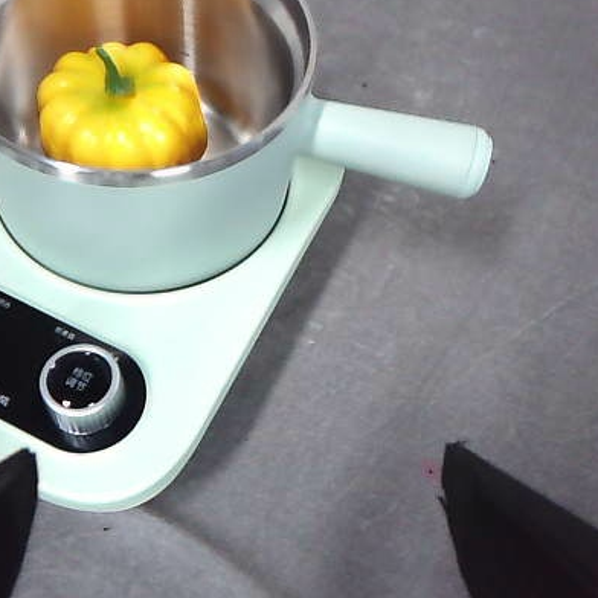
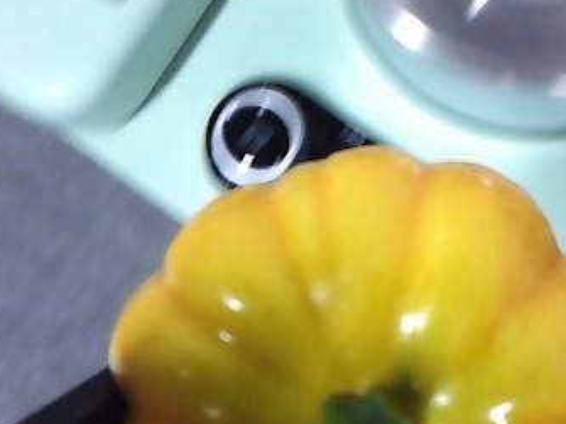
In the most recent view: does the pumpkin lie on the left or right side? Right
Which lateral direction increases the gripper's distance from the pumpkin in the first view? Right
